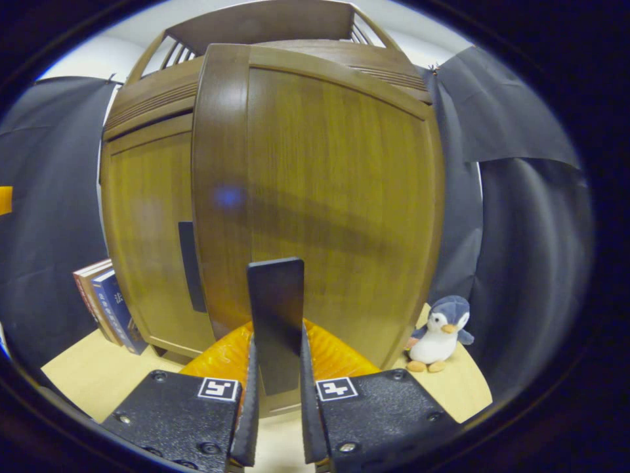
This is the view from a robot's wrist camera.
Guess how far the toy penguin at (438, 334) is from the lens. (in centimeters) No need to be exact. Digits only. 38
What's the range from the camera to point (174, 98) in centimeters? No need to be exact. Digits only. 21
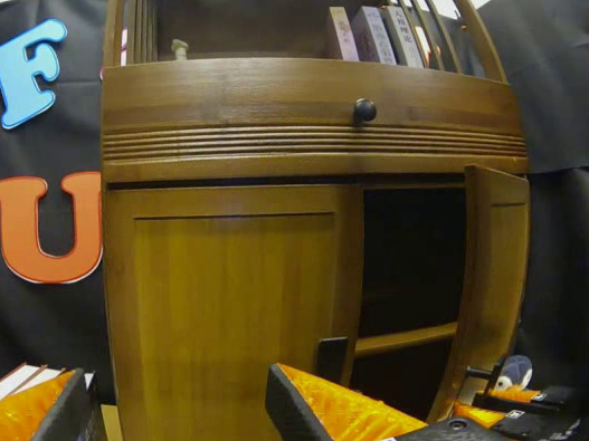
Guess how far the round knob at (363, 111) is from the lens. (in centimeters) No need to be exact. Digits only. 37
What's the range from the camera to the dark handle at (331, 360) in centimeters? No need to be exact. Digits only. 38
